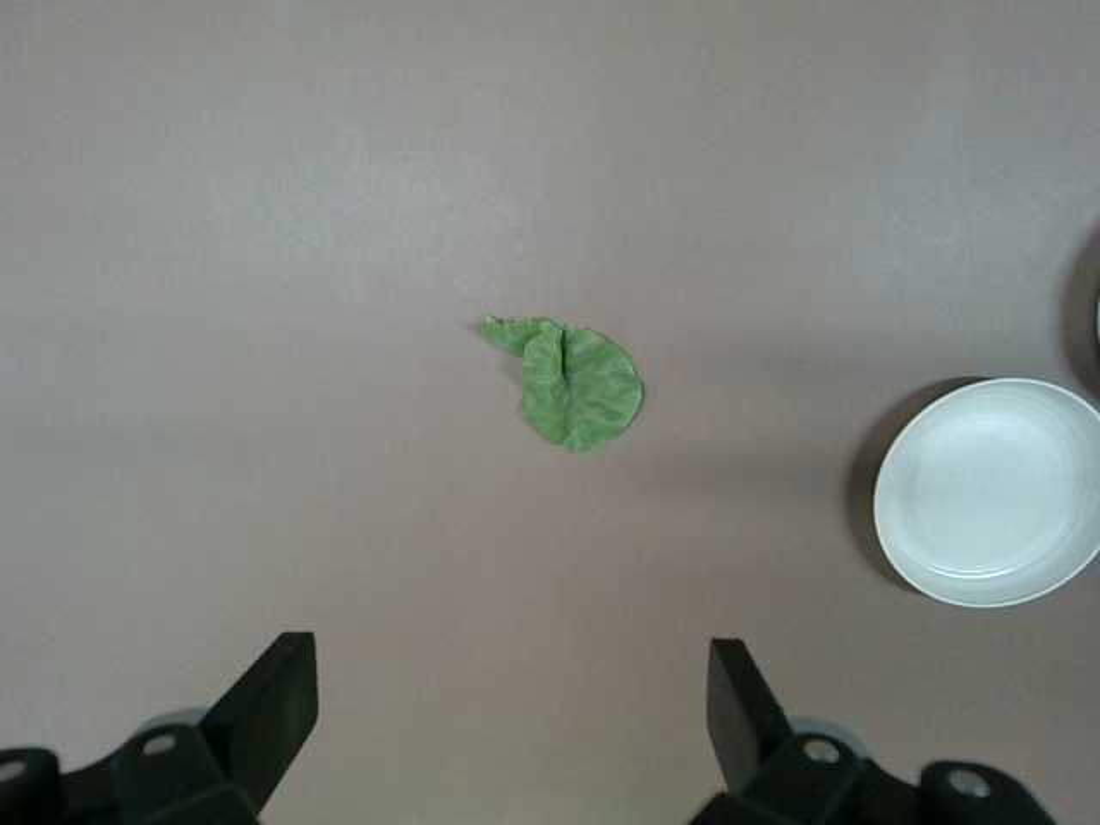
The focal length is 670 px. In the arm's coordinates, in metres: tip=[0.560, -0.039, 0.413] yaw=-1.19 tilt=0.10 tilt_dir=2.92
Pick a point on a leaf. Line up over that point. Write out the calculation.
Leaf: pixel (581, 385)
Spot straight below the gripper: (571, 410)
Gap right in the image ≈ 0.009 m
Gap up in the image ≈ 0.021 m
Image right, in the arm's axes = (cos(yaw), sin(yaw)) = (cos(-1.19), sin(-1.19)) = (0.372, -0.928)
Image up, in the arm's axes = (-sin(yaw), cos(yaw)) = (0.928, 0.372)
Move = gap right * image right + gap up * image up = 0.009 * (0.372, -0.928) + 0.021 * (0.928, 0.372) = (0.023, -0.001) m
New position = tip + move = (0.560, -0.039) + (0.023, -0.001) = (0.583, -0.040) m
Distance to move = sqrt(0.023^2 + (-0.001)^2) = 0.023 m
Lined up to begin with (within 0.02 m)? 0.023 >= 0.02, so no
